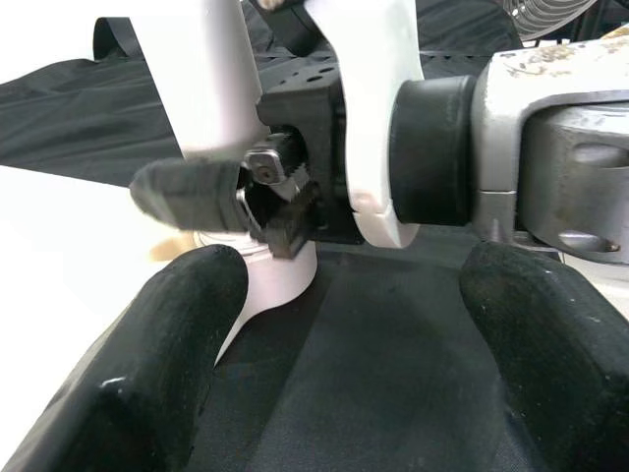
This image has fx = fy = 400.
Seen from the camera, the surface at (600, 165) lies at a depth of 8.2 cm.
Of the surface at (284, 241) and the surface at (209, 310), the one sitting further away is the surface at (284, 241).
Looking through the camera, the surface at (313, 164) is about 10.9 cm away.
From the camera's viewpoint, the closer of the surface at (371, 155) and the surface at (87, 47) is the surface at (371, 155).
